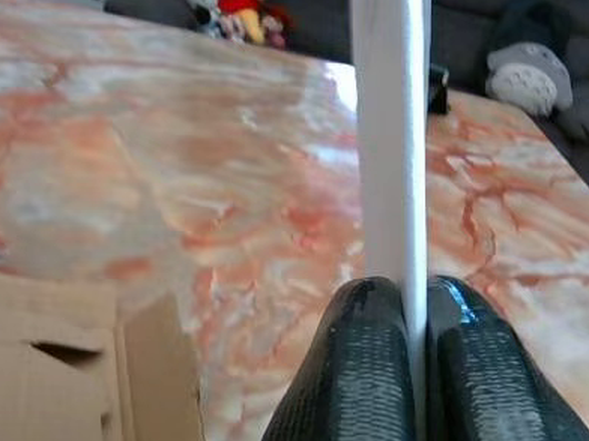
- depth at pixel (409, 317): 7.8 cm.
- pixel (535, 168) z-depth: 62.1 cm.
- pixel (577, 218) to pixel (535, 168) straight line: 11.9 cm.
